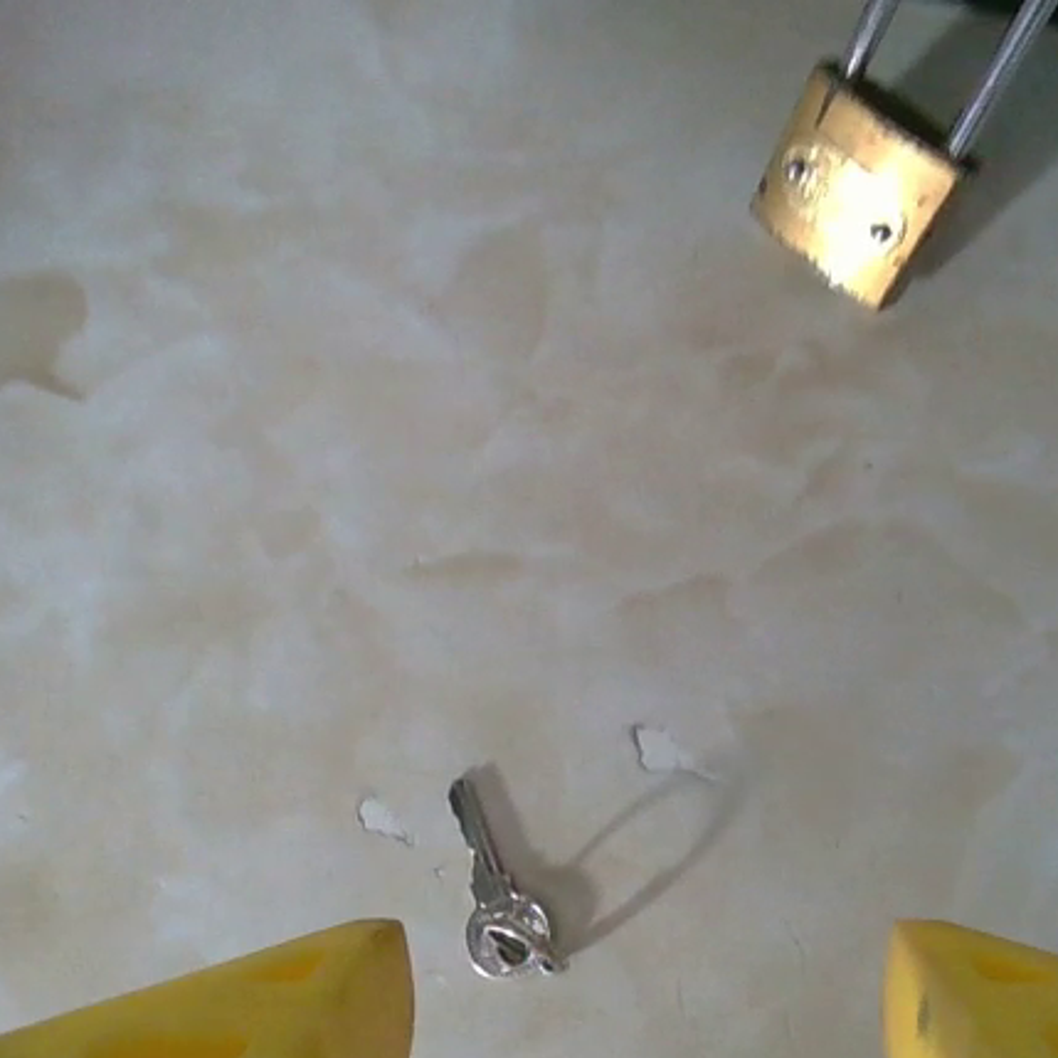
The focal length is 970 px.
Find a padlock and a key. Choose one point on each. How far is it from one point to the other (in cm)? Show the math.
Padlock: pixel (857, 183), depth ≈ 14.9 cm
Key: pixel (506, 930), depth ≈ 16.4 cm
Difference across the image ≈ 13.3 cm
Depth difference = 16.4 − 14.9 = 1.5 cm
Total distance = √(difference across the image² + depth difference²) = √(13.3² + 1.5²) = 13.4 cm
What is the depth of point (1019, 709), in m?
0.154
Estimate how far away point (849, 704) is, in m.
0.159
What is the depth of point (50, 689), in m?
0.187
